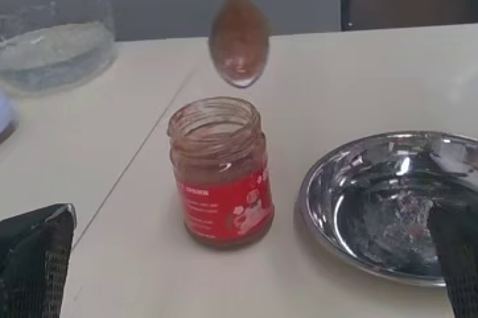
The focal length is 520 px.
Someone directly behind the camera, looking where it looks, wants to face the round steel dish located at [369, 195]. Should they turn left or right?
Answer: right
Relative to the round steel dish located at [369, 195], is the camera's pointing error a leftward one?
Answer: yes
